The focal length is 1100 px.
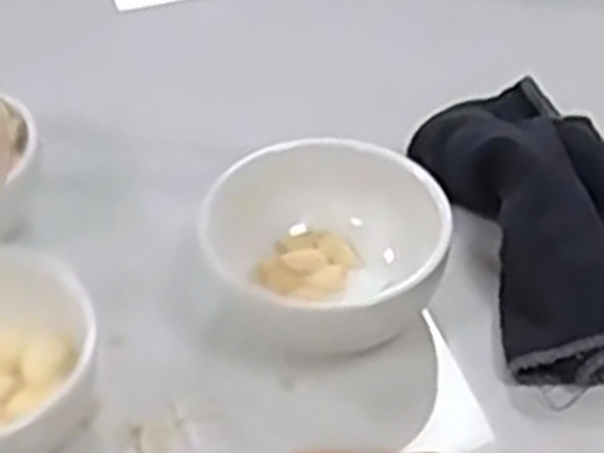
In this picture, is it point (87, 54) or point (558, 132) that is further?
point (87, 54)

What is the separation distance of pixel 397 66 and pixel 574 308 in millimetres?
278

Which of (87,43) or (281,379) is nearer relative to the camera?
(281,379)

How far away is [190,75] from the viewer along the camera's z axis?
660 mm

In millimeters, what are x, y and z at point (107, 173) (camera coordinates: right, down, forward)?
(-89, -24, 508)

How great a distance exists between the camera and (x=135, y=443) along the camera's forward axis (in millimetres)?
402

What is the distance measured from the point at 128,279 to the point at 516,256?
0.538 ft

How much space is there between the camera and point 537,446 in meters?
0.404

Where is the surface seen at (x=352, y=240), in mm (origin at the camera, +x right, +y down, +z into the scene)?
(21, 6, 459)

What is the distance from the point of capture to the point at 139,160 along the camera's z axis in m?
0.518

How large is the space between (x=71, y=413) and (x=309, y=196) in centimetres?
13.0

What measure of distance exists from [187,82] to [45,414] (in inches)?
12.16

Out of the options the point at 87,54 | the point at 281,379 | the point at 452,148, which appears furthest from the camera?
the point at 87,54

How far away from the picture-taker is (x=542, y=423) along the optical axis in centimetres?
40.9

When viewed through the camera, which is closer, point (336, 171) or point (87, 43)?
point (336, 171)

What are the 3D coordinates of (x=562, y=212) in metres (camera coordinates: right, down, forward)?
(0.103, -0.006, 0.432)

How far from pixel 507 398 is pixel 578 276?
0.180ft

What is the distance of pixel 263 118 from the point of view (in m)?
0.657

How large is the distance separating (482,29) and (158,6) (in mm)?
191

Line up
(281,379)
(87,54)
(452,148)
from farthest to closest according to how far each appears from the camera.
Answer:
1. (87,54)
2. (452,148)
3. (281,379)

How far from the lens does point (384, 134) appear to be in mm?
659

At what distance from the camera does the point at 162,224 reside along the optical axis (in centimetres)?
49.0

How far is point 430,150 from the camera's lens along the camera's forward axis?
485mm
